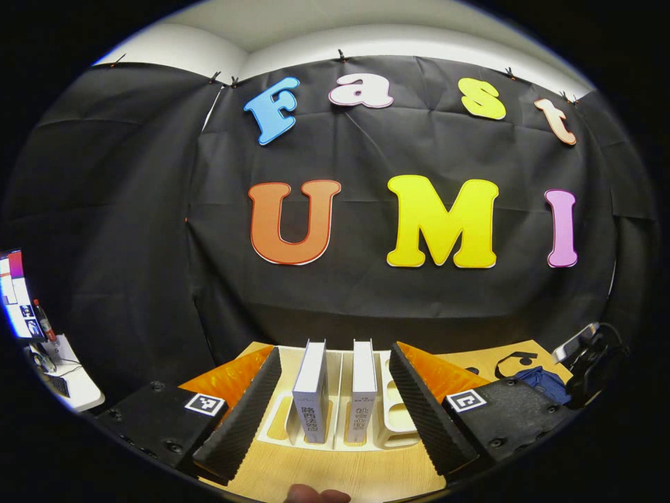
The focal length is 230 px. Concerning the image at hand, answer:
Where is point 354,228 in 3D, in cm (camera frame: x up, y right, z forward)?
(7.2, 5.2, 59.4)

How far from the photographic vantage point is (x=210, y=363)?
2.442ft

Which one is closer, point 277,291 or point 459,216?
point 459,216

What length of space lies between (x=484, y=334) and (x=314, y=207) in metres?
0.709

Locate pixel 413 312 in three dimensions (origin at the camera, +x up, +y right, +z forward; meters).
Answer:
(-0.199, 0.225, 0.585)

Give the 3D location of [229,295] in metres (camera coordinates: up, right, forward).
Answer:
(-0.174, -0.371, 0.706)

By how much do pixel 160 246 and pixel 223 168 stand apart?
1.223 feet

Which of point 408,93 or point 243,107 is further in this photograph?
point 243,107

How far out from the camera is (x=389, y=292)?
59.3 centimetres

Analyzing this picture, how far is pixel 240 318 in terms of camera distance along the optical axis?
0.728m

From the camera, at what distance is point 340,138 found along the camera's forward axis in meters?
0.577

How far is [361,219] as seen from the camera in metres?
0.588

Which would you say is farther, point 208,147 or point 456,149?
point 208,147

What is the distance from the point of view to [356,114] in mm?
556

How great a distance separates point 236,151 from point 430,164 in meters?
0.621

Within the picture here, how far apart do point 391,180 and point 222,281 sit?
651 millimetres

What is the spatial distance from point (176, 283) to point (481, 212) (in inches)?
40.20

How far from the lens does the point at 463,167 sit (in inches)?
20.16

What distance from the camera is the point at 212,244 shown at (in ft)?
2.200

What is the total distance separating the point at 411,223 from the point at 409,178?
0.141m

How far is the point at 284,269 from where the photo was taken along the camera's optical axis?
645mm
